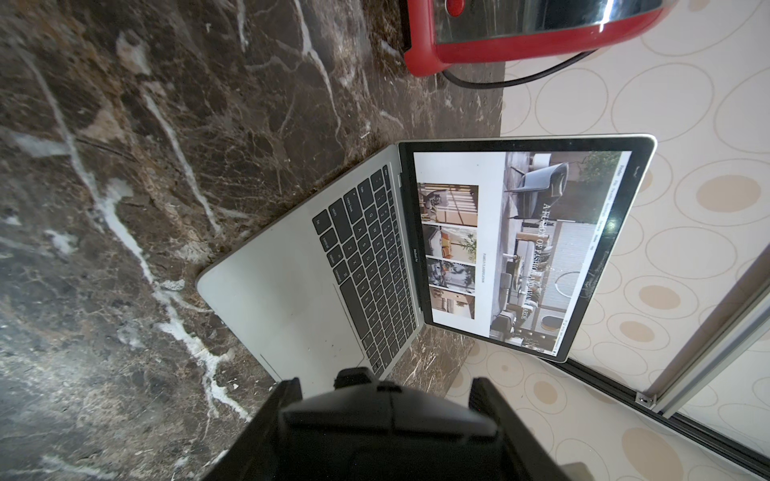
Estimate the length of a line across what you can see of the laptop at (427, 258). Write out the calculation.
Physical size ≈ 34.3 cm
Edges: (197, 290), (618, 233)
Size in the image = sqrt((618 - 197)^2 + (290 - 233)^2) = 425 px
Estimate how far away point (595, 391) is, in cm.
73.4
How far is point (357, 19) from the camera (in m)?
0.22
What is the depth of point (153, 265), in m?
0.16
